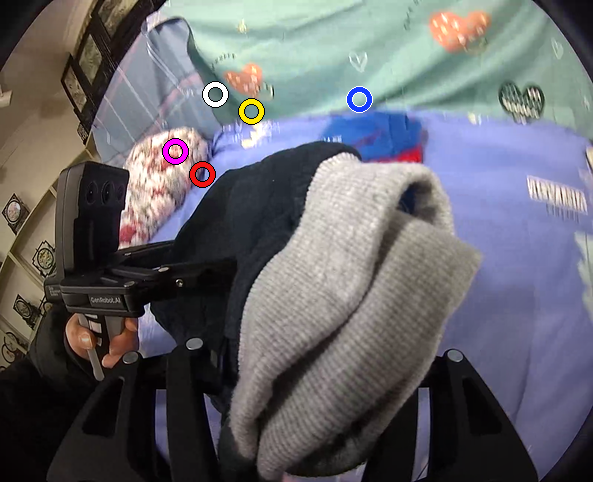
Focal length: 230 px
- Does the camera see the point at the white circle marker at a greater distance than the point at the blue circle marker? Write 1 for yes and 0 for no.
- 1
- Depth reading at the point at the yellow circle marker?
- around 0.676 meters
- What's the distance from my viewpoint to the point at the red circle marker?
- around 0.737 meters
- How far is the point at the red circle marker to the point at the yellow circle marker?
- around 0.277 meters
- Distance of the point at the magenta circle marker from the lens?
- around 0.641 meters
